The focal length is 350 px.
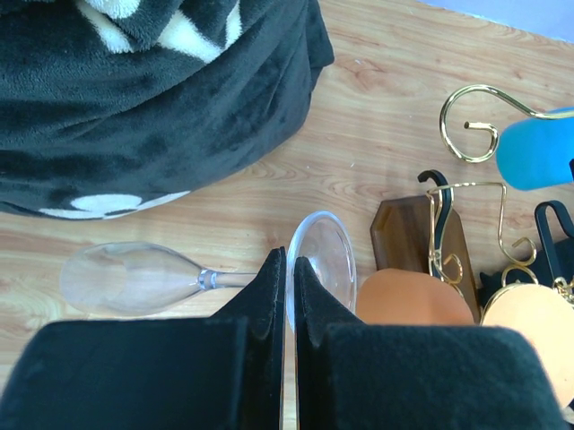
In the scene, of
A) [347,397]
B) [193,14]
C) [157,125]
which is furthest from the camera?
[157,125]

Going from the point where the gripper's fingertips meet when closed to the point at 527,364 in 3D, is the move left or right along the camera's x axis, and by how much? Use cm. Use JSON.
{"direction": "right", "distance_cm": 2.2}

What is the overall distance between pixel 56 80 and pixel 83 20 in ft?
0.102

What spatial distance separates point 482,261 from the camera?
0.510 metres

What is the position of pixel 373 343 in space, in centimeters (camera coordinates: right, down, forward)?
(0.8, 1.2, 3.3)

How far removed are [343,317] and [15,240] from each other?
45.1 centimetres

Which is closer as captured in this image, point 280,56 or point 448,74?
point 280,56

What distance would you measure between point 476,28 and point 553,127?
33.3cm

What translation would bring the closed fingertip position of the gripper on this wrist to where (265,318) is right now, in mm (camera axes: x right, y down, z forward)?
(-6, 4, -69)

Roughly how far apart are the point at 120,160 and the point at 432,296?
10.86 inches

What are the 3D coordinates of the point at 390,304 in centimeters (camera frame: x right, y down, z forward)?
(8.9, 7.8, 31.6)

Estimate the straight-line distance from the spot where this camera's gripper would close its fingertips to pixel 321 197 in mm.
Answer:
332

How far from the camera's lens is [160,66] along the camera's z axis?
0.557 ft

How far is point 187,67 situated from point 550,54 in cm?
68.5

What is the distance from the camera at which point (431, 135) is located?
52.6 cm

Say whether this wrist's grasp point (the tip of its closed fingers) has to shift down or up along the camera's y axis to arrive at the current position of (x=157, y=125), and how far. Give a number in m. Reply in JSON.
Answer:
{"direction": "up", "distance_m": 0.077}

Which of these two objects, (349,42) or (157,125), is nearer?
(157,125)

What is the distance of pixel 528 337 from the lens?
0.655 feet

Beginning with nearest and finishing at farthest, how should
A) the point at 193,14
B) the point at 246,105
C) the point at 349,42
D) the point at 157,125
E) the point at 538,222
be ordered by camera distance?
1. the point at 193,14
2. the point at 157,125
3. the point at 246,105
4. the point at 538,222
5. the point at 349,42

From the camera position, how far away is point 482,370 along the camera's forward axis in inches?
1.24

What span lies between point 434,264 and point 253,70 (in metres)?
0.338

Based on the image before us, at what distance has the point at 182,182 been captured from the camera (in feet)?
0.995

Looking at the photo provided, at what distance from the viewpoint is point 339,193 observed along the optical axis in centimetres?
48.2

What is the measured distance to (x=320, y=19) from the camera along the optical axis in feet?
1.250

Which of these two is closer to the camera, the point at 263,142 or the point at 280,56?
the point at 280,56

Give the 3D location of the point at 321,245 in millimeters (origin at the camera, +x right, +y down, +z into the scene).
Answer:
(14, 13, 172)

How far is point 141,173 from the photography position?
25.9cm
